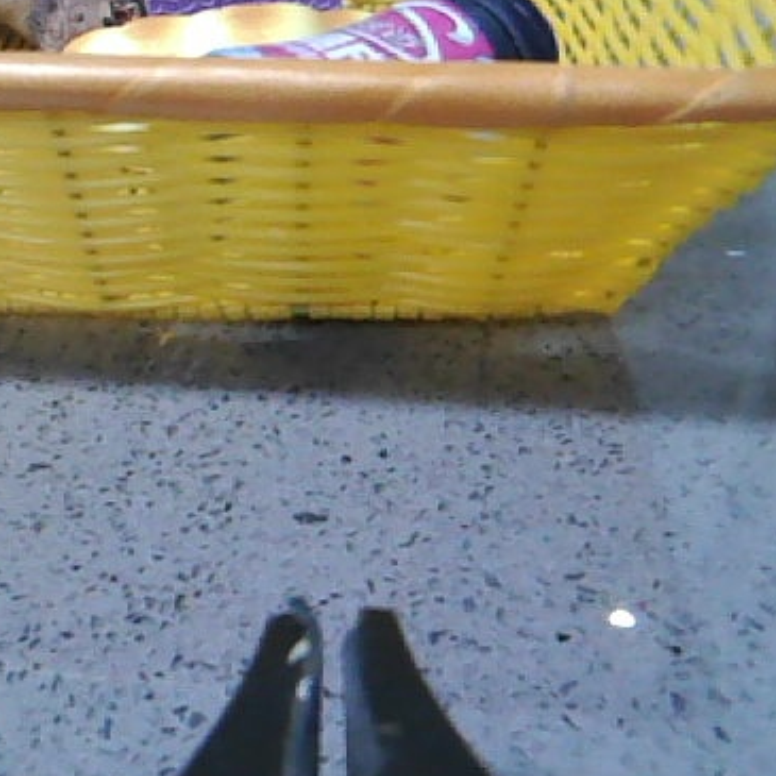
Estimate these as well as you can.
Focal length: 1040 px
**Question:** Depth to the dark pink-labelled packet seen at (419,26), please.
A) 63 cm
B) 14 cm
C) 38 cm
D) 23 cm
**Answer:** D)

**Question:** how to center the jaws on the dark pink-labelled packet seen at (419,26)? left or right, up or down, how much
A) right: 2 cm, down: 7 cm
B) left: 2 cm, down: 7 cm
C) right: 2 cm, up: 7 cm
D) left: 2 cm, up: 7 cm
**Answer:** C)

